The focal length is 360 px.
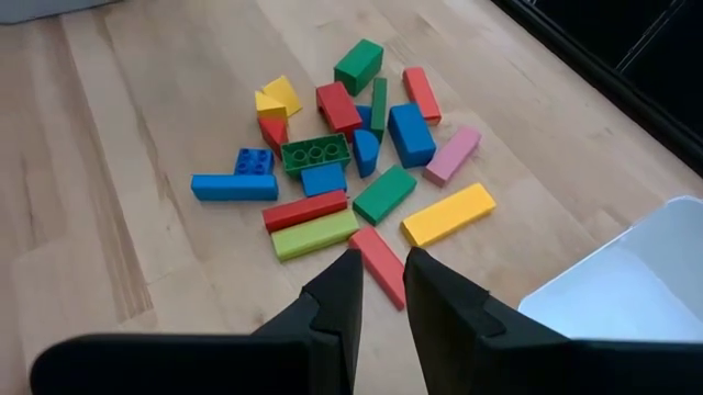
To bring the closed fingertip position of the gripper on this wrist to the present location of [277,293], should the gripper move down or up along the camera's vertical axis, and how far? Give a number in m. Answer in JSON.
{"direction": "down", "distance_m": 0.063}

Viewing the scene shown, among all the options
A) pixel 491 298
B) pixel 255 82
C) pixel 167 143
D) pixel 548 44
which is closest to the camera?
pixel 491 298

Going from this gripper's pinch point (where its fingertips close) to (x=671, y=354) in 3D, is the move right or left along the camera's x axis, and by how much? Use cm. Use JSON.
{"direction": "right", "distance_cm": 2.0}

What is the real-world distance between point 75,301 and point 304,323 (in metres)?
0.33

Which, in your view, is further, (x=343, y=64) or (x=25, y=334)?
(x=343, y=64)

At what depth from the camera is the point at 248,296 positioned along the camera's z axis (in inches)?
11.78

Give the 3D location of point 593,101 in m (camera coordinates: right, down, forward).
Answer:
(0.291, -0.118, 0.425)

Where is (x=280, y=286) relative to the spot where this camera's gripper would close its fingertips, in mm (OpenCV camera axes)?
(-73, 58, 195)

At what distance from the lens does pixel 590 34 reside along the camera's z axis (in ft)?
1.58

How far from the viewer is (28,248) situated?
0.31 m

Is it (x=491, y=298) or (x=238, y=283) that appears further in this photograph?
(x=238, y=283)

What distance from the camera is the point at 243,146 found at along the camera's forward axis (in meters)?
0.37

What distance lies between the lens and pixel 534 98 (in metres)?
0.42

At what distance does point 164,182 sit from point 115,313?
0.412 ft

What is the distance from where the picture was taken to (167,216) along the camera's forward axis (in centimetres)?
33.1

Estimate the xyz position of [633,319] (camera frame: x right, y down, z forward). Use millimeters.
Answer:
(239, 104, 300)

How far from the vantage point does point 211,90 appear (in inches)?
16.11

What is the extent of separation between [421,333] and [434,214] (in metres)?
0.25

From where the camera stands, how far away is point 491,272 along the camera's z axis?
318 millimetres

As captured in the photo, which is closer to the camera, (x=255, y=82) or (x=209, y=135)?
(x=209, y=135)

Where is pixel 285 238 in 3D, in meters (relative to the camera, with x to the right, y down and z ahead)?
(-0.060, 0.035, 0.309)

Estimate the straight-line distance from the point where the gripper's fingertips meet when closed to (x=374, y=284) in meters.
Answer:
0.21

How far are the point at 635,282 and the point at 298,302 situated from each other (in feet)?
1.20

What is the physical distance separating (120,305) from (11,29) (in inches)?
16.29

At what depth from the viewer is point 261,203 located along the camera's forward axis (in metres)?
0.34

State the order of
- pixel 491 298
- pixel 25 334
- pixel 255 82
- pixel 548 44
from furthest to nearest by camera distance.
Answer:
pixel 548 44, pixel 255 82, pixel 25 334, pixel 491 298

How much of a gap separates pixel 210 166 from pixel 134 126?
0.338 ft
